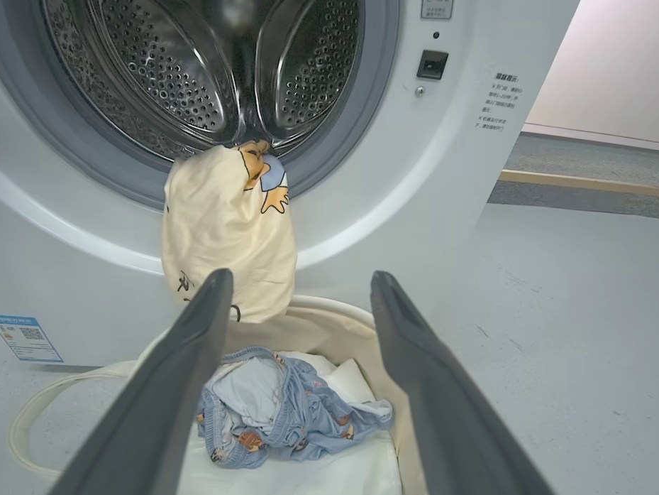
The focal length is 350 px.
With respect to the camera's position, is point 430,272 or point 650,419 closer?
point 430,272

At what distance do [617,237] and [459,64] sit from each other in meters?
1.14

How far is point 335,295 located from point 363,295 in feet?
0.12

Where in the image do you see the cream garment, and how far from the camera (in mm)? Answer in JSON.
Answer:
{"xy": [223, 229], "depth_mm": 324}

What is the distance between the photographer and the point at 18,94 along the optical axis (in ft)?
0.89

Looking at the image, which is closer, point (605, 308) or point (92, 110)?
point (92, 110)

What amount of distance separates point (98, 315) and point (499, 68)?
51.8 centimetres

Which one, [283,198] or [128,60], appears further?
[128,60]

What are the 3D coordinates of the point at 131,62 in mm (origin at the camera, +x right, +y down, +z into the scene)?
(-350, -327, 583)

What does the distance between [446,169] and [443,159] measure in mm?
12

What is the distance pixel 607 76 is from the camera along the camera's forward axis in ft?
4.33

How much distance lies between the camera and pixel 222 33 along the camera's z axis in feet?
1.87

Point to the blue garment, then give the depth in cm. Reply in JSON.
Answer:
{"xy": [286, 414], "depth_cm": 34.8}

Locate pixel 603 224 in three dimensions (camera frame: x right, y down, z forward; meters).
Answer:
(0.909, -0.078, 1.168)

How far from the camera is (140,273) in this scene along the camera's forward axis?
1.285 feet

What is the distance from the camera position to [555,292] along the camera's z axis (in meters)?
0.86

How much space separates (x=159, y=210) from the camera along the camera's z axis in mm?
368

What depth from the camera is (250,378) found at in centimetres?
37.3

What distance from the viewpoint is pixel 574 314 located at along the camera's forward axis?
808mm
